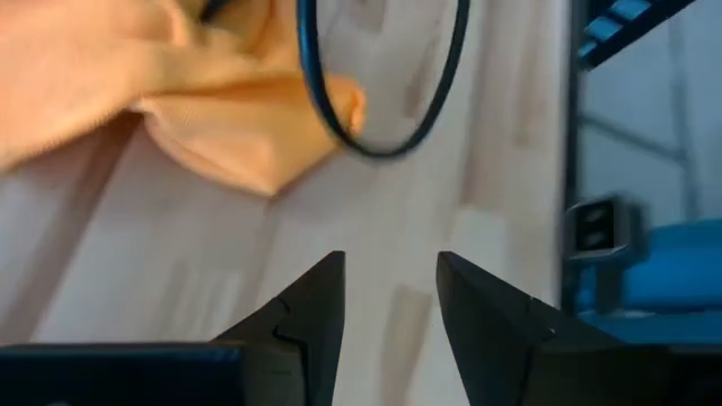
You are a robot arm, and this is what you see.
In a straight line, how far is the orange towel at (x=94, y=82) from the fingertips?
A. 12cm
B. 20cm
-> B
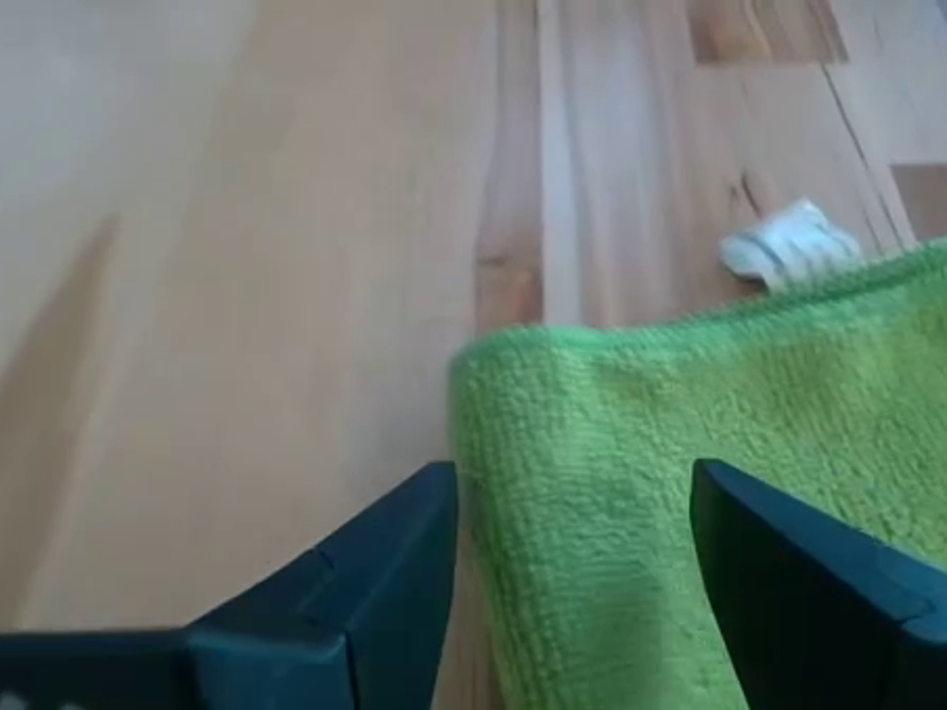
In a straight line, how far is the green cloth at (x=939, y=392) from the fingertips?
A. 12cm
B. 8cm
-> B
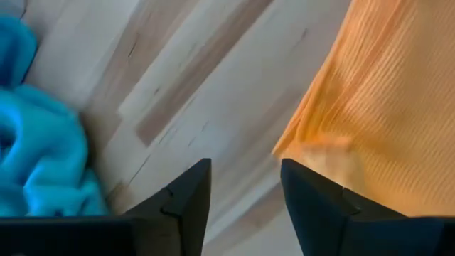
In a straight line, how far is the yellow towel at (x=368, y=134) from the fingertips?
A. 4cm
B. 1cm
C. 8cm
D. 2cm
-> C
